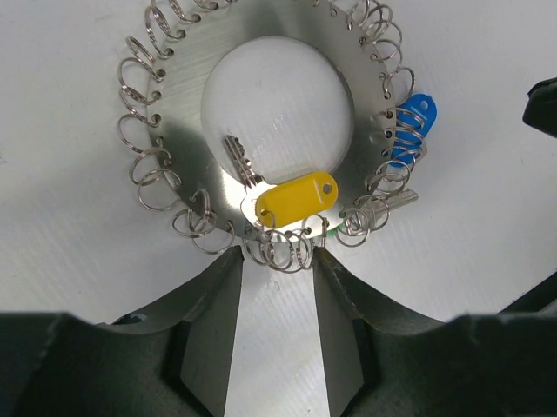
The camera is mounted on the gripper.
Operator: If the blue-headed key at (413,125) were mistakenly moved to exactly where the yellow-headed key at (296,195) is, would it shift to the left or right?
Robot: left
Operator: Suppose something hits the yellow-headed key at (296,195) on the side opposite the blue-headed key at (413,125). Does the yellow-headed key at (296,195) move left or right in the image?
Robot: right
